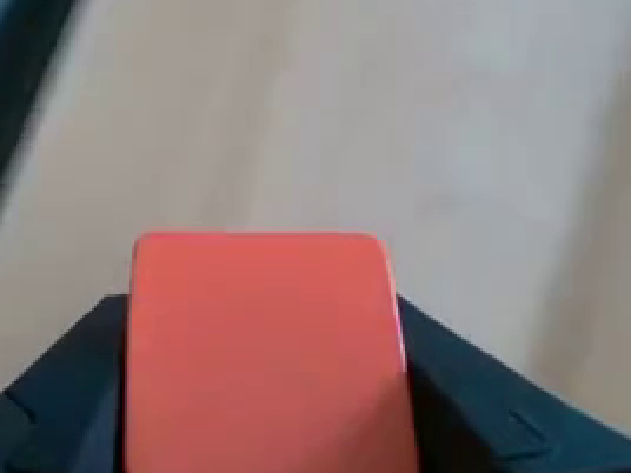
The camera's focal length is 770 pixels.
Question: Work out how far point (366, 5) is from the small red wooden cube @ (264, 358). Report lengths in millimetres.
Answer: ~103 millimetres

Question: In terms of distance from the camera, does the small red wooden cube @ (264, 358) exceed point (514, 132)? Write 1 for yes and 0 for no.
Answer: 0

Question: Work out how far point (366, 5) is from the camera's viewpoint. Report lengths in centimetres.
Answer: ~16.2 centimetres

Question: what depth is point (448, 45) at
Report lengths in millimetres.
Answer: ~156 millimetres

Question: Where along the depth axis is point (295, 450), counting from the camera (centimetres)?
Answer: ~7.7 centimetres

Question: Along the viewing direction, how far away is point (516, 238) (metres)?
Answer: ~0.138 metres

